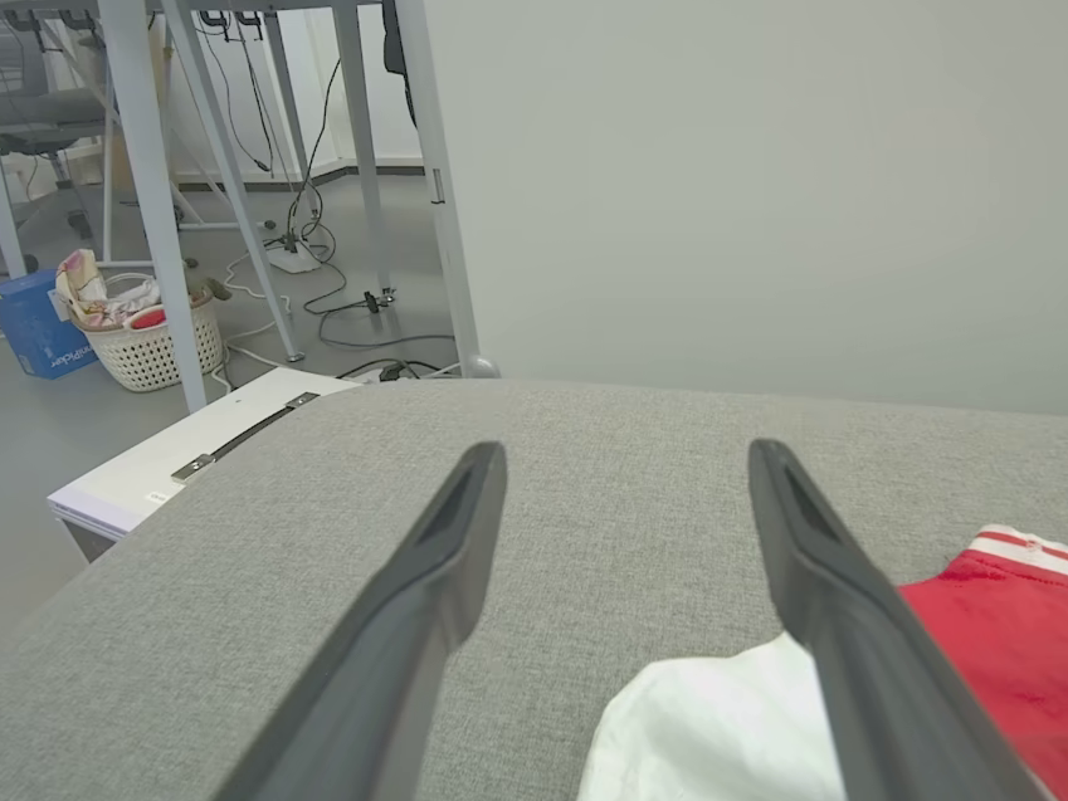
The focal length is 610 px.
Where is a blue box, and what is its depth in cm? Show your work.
Position in the image: (52, 347)
Endpoints: (16, 279), (64, 373)
Apparent size = √((64 − 16)² + (373 − 279)²) = 106 px
True size ≈ 20.3 cm
Depth = focal length × true size / apparent size = 610 × 20.3 / 106 = 116.8 cm
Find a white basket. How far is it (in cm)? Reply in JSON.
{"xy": [135, 350], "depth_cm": 115.3}
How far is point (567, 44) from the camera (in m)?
0.520
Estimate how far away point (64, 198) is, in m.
2.015
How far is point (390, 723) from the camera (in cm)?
6.4
